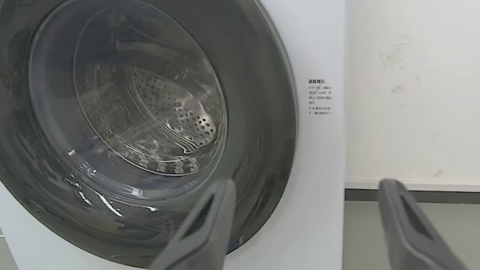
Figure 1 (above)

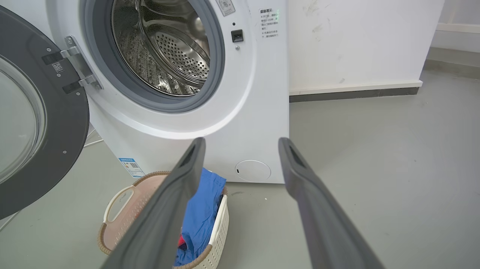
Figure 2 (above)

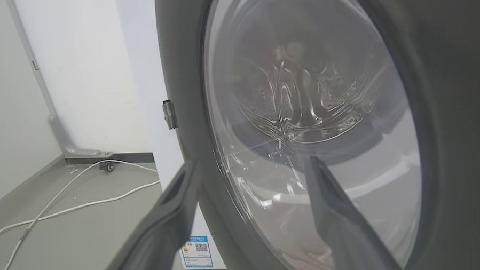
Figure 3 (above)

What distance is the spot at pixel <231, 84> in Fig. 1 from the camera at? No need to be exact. around 19 in
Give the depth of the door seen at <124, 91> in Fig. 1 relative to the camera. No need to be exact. around 23 in
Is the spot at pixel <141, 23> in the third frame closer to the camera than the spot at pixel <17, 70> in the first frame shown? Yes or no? yes
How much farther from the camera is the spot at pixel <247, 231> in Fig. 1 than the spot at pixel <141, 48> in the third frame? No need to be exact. 4 in
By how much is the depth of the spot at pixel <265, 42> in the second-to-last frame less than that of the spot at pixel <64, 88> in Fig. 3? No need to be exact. 30 in
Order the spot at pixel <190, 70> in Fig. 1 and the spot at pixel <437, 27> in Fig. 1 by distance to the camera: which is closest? the spot at pixel <190, 70> in Fig. 1
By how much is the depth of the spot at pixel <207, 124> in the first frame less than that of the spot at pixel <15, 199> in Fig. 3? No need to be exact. 16 in
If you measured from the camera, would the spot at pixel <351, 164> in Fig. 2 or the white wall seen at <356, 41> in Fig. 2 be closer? the spot at pixel <351, 164> in Fig. 2
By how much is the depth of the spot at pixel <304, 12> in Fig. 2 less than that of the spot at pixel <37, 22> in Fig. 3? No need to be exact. 8 in
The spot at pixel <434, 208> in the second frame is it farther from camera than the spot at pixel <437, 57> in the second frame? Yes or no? no
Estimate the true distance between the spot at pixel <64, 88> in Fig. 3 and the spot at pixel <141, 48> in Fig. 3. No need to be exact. around 35 in
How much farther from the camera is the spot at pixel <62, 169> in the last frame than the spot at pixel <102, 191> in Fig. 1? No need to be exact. 24 in
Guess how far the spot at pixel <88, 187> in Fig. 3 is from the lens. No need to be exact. around 43 in
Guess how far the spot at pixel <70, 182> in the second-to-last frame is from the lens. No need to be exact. around 33 in
